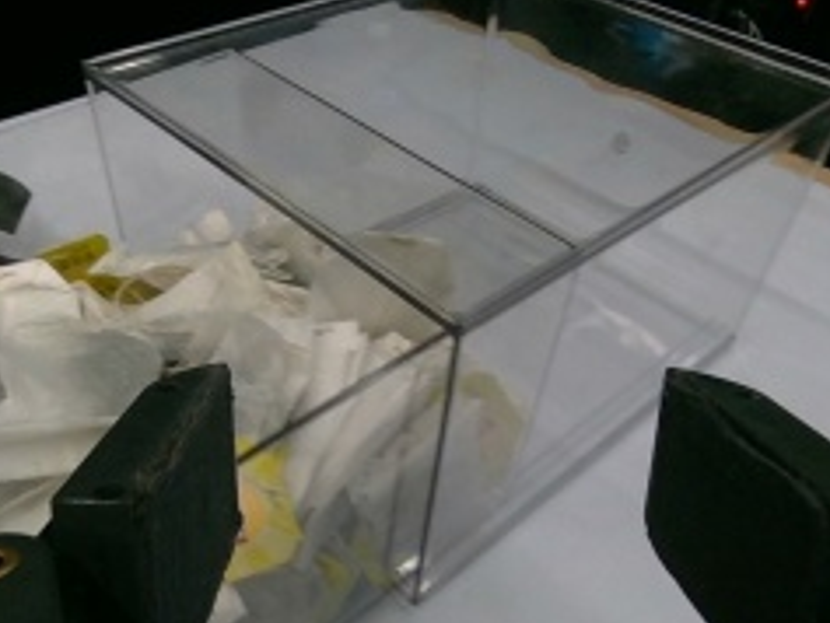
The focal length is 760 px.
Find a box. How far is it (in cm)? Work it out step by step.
Pixel: (264, 236)
Opposite edges: (136, 48), (371, 603)
Apparent size = √((371 - 136)² + (603 - 48)²) = 603 px
Actual size ≈ 17.7 cm
Distance = focal length × actual size / apparent size = 760 × 17.7 / 603 = 22.3 cm
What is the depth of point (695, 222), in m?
0.21
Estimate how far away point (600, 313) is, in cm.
19.9
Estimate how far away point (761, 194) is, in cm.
23.3
